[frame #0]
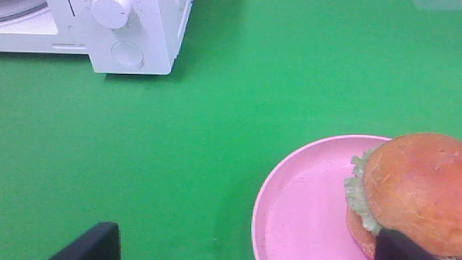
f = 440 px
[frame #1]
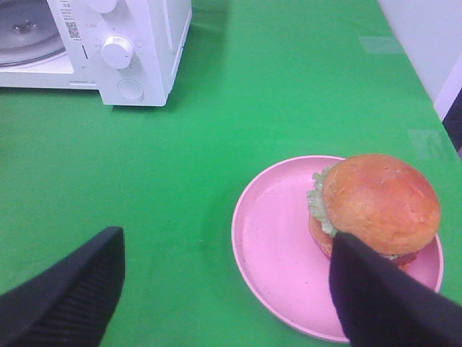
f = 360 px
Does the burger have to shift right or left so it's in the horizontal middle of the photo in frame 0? Left
